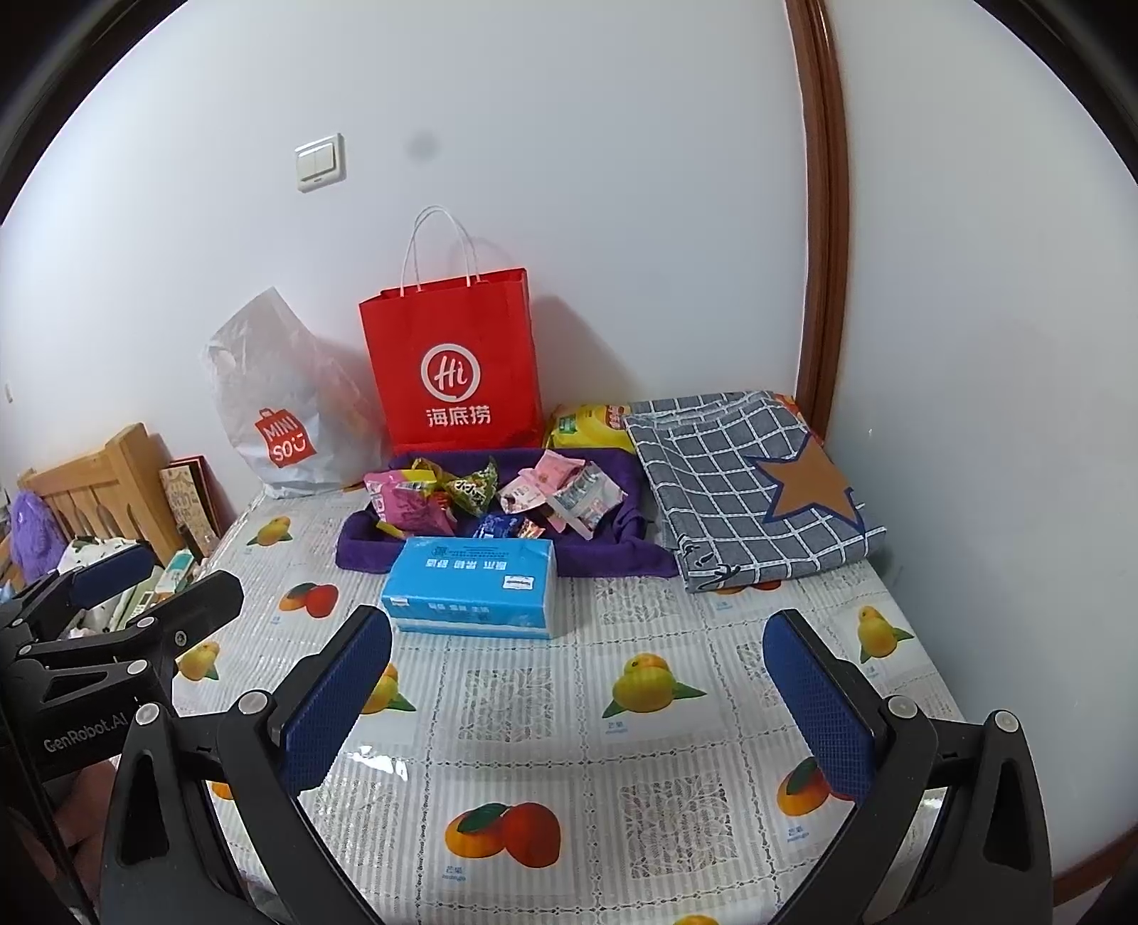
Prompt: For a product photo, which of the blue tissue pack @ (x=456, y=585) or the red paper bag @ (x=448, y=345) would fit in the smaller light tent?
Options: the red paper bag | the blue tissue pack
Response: the blue tissue pack

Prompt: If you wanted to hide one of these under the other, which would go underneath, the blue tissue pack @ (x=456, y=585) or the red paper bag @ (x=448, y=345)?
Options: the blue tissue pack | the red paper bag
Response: the blue tissue pack

